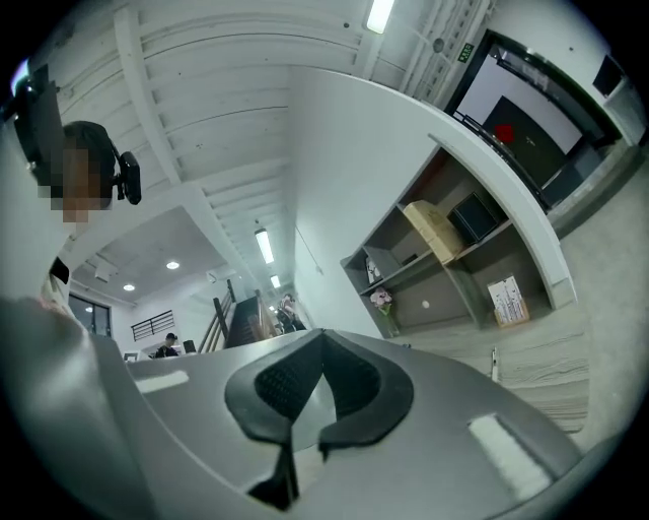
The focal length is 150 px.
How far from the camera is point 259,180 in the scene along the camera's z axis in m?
1.871

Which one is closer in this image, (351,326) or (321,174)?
(321,174)

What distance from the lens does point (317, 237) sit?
1741 millimetres

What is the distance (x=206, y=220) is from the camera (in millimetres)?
1702

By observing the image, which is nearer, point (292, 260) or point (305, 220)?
point (305, 220)

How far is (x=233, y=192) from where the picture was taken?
180.9cm

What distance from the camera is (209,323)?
3.140 meters

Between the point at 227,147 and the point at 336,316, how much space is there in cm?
258.8

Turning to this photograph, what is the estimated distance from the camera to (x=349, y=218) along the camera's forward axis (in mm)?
1078

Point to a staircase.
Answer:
(237,319)

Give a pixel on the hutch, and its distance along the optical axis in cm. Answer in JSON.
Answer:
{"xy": [446, 254], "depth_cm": 40.3}

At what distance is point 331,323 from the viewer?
2678 millimetres

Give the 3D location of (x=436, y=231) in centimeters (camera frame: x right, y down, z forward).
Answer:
(35.5, -7.2, 42.3)

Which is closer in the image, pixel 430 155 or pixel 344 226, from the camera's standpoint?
pixel 430 155

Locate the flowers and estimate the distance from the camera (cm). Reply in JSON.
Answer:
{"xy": [381, 301], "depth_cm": 85.3}

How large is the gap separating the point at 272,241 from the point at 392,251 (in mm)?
2826

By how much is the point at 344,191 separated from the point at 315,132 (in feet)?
1.811

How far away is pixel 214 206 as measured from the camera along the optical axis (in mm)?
1807

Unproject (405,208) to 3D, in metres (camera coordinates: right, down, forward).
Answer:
(0.275, -0.155, 0.482)

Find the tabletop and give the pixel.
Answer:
(548, 370)

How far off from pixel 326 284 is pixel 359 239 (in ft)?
3.943
